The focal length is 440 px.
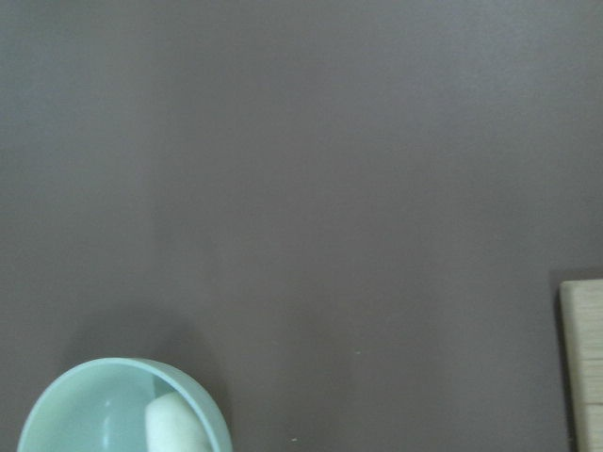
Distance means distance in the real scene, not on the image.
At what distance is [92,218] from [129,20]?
0.157m

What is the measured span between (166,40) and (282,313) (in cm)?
22.1

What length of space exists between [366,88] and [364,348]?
0.554 ft

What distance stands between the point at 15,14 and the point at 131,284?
0.256 metres

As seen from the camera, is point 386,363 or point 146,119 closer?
point 386,363

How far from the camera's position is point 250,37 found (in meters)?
0.313

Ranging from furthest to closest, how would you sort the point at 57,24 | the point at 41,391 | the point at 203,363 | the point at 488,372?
the point at 57,24, the point at 41,391, the point at 203,363, the point at 488,372

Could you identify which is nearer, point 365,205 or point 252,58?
point 365,205

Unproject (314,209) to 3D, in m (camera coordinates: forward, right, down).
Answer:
(0.288, 0.008, -0.010)

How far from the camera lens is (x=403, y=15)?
0.289 metres

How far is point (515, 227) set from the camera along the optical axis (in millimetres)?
261

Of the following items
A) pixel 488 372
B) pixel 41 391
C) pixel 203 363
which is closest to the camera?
pixel 488 372

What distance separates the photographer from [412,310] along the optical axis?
26.8 cm

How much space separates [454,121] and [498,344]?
0.138 m

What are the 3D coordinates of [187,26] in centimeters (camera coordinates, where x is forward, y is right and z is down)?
(32.5, -8.6, -14.8)

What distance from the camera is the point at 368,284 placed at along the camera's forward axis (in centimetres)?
27.6

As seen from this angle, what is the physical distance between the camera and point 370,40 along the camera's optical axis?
0.292 metres

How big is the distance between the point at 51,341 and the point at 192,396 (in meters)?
0.156

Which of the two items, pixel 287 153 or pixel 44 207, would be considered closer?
pixel 287 153

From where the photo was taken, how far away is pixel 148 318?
0.307 meters

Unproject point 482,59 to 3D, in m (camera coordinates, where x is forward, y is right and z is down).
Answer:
(0.275, 0.114, -0.104)

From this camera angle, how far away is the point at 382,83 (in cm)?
28.8

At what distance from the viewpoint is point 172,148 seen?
317 mm
